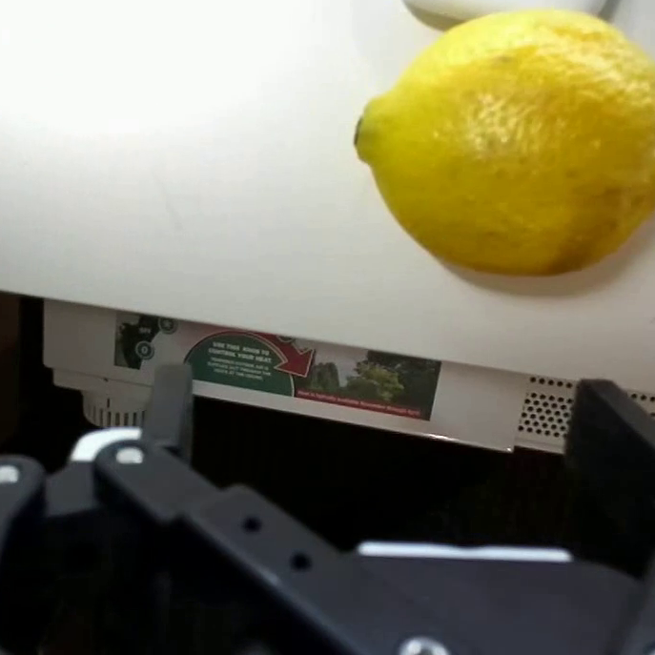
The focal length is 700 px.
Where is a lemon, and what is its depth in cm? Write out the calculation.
Position in the image: (519, 146)
Edge pixels: (432, 44), (623, 243)
Size in the image = √((623 - 432)² + (243 - 44)²) = 276 px
True size ≈ 6.7 cm
Distance from the camera = focal length × true size / size in the image = 700 × 6.7 / 276 = 17.0 cm
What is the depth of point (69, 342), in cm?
45.5
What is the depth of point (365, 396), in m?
0.43
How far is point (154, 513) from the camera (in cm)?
9.8
